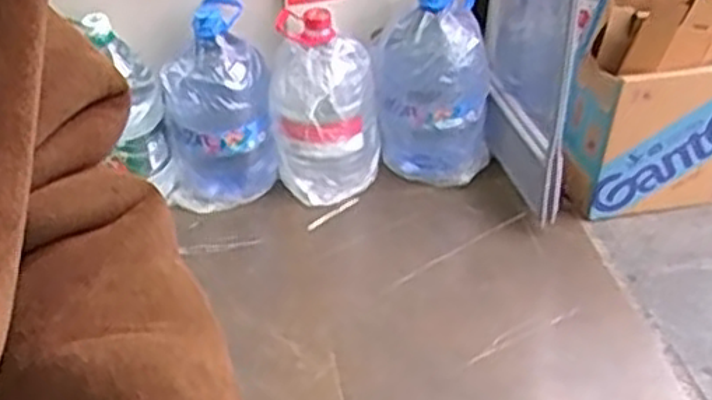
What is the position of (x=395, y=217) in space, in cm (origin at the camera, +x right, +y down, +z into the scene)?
(8.5, 3.9, 194.9)

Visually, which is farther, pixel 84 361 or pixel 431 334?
pixel 431 334

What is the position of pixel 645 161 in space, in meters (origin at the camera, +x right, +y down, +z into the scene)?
(0.566, -0.075, 1.780)

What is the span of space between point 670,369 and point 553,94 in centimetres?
59.5

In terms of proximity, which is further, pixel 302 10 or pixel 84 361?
pixel 302 10

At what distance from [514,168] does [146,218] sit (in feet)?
5.292

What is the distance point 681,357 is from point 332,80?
834 mm

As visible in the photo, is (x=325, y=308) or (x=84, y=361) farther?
(x=325, y=308)

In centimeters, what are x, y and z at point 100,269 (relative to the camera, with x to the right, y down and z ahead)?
(-9.7, 2.6, 32.7)

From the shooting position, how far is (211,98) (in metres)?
1.825

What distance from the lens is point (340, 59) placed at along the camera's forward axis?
1.812 meters

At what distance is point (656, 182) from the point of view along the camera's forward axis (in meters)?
1.820

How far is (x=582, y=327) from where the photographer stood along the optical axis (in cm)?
164.0

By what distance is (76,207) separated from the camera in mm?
346

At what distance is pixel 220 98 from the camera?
182.9 centimetres

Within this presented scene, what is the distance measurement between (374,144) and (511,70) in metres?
0.337

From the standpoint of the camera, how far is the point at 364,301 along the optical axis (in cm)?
175.7

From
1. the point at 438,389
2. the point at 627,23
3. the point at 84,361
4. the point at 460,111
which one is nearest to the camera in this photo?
the point at 84,361

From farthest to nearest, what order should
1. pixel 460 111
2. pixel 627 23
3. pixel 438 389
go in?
pixel 460 111, pixel 627 23, pixel 438 389

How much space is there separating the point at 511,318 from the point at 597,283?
187 millimetres

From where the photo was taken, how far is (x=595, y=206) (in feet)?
6.081

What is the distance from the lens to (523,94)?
6.182 feet

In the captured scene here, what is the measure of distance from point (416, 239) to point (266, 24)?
0.561 meters
